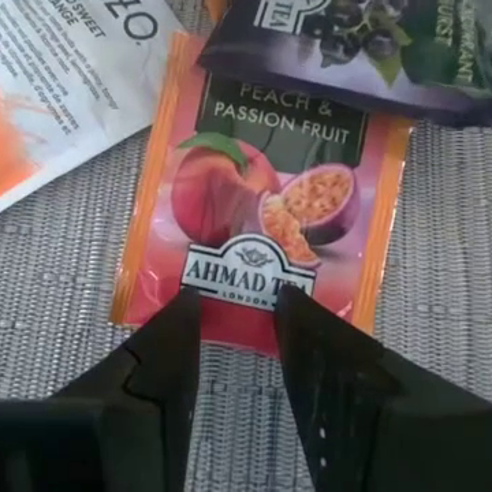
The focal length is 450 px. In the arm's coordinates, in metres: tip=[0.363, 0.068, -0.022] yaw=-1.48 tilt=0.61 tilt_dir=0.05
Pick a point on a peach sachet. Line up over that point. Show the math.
Peach sachet: at (263, 205)
Where the gripper would land: (243, 321)
Error right in the image ≈ 0.003 m
Error up in the image ≈ 0.026 m
Image right, in the arm's axes = (cos(yaw), sin(yaw)) = (cos(-1.48), sin(-1.48)) = (0.091, -0.996)
Image up, in the arm's axes = (-sin(yaw), cos(yaw)) = (0.996, 0.091)
Move = error right × image right + error up × image up = 0.003 × (0.091, -0.996) + 0.026 × (0.996, 0.091) = (0.026, -0.001) m
Target = tip + move = (0.363, 0.068) + (0.026, -0.001) = (0.389, 0.067) m
Distance to move = √(0.026² + (-0.001)²) = 0.026 m
Lined up before moving (within 0.02 m)? 0.026 ≥ 0.02, so no
